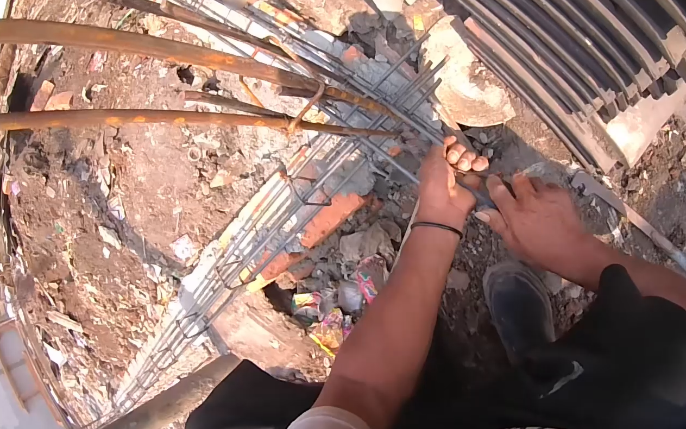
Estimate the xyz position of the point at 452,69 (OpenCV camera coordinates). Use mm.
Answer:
(203, -277, 567)

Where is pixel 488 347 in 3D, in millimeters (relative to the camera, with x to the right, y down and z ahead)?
(273, 255, 556)

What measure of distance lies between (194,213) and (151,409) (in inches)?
20.69

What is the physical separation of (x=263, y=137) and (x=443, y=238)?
1.830 ft

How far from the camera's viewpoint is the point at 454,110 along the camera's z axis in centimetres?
55.2

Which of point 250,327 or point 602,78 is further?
point 250,327

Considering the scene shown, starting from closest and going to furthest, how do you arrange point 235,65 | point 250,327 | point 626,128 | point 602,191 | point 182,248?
point 235,65 < point 626,128 < point 602,191 < point 250,327 < point 182,248

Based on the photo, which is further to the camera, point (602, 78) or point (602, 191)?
point (602, 191)

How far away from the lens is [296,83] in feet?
0.776

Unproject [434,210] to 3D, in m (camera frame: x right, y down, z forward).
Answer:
(0.111, -0.005, 0.398)

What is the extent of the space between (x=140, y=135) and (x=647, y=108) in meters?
1.176

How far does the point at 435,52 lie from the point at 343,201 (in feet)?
1.091

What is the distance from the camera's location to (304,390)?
1.379 feet

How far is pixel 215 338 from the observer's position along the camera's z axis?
0.852 metres

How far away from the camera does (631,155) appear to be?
0.346 metres

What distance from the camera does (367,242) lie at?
0.697 m

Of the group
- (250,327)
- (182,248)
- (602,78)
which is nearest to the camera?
(602,78)

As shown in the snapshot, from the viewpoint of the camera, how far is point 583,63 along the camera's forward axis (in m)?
0.260

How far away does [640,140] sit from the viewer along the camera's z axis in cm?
33.9

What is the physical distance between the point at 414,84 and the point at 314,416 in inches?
19.05

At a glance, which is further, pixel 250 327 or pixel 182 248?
pixel 182 248

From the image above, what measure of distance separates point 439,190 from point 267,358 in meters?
0.660

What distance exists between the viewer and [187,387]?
0.659 metres
